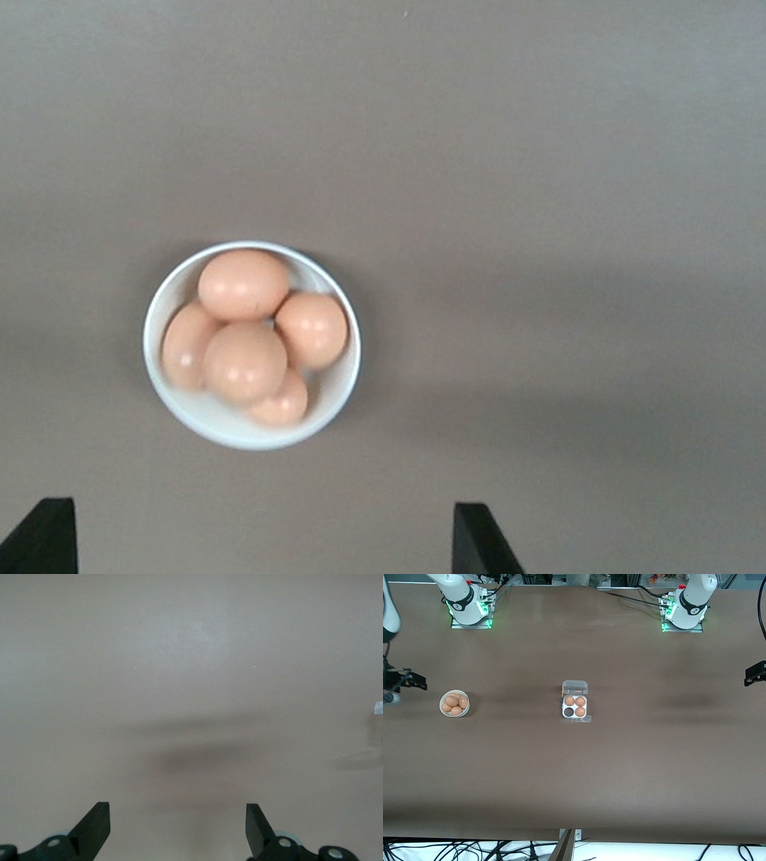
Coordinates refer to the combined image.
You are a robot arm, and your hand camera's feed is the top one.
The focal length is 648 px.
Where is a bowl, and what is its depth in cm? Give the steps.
Position in the image: (253, 345)
Edges: (144, 345), (359, 345)
Apparent span = 359 - 144 = 215 px
Real span: about 12.2 cm
Distance = focal length * real span / apparent span = 648 * 12.2 / 215 = 36.8 cm
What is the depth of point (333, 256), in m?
0.39
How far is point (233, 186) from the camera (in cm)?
38.1
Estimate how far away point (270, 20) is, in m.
0.36
